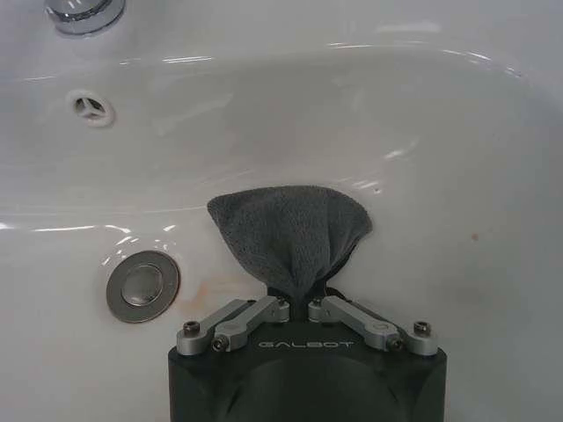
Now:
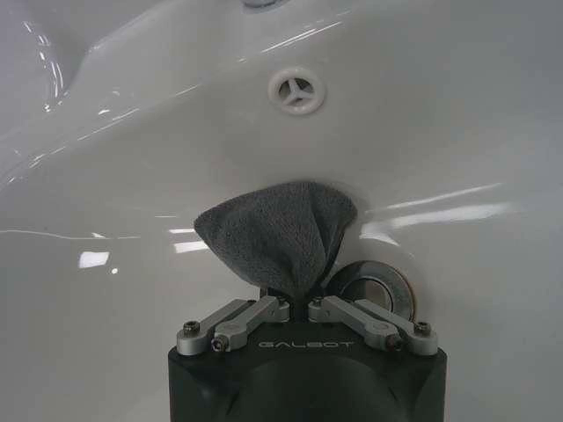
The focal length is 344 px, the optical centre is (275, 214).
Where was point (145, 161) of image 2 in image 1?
out of view
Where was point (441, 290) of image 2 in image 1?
[202, 272]
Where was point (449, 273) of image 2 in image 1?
[209, 260]
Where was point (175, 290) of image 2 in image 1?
out of view
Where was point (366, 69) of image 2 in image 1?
[143, 103]
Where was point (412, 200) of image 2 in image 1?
[188, 204]
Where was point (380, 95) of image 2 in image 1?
[156, 123]
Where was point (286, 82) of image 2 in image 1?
[80, 99]
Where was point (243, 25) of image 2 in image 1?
[49, 45]
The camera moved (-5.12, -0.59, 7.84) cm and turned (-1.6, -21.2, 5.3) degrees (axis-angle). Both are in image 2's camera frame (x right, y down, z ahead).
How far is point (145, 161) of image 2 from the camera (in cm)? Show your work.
Same point in image 1: out of view, so can't triangulate
Depth by eye: about 23.4 cm
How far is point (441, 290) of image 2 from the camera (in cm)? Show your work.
Same point in image 1: (202, 272)
Lens distortion: small
Corrected for the turn = (202, 272) rotated by (1.6, 21.2, -5.3) degrees = (336, 262)
Parallax in x = 336 - 441 = -105 px
Pixels from centre = 336 - 275 = 61 px
Depth = (focal length * move right - pixels from centre * move ahead) / parallax = (344 * (-5.12) - 61 * 7.84) / (-105) = (-1761.28 - 478.24) / (-105) = -2239.52 / (-105) = 21.3 cm
